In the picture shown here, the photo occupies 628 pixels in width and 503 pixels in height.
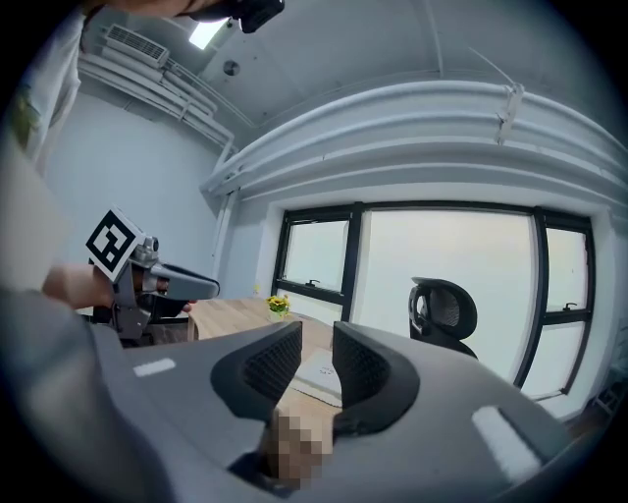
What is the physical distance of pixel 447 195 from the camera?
85.3 cm

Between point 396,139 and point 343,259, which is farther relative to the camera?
point 343,259

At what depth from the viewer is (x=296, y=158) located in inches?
42.46

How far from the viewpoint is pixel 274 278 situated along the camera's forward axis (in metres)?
1.68

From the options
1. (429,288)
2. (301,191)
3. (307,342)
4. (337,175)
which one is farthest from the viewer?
(301,191)

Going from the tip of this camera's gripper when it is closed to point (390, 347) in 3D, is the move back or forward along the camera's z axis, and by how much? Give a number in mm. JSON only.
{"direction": "back", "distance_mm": 40}

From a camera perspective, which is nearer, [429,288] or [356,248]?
[429,288]

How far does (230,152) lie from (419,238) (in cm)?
263.7

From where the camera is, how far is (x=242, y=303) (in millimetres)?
1172

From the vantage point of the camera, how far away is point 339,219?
1.41 m

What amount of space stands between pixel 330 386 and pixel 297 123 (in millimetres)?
1270

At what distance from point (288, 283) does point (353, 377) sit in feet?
5.23

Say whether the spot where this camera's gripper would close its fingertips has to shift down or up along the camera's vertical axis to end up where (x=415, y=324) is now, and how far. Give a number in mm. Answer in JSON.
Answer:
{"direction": "down", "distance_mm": 201}

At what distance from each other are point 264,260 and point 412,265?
142.7 centimetres

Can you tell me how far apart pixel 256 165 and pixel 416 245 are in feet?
5.21

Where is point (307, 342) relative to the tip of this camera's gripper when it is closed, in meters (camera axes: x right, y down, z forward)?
(-0.039, 0.441, 0.600)

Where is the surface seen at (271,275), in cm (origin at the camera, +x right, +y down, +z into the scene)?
(-52.1, 30.7, 165.8)

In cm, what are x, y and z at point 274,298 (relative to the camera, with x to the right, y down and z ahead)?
(-28.5, 33.3, 95.5)

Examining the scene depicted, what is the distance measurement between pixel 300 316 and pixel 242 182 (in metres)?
1.54

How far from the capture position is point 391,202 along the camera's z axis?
1172 mm

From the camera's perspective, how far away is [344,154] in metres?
1.03

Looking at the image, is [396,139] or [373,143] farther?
[373,143]

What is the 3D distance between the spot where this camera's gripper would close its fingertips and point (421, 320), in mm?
478

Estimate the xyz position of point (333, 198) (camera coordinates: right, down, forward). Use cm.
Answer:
(15.5, -46.4, 132.2)

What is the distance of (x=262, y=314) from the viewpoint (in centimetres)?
99.7

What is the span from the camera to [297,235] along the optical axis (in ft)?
5.62

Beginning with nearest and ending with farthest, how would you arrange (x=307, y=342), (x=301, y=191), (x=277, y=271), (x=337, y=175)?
(x=307, y=342) → (x=337, y=175) → (x=301, y=191) → (x=277, y=271)
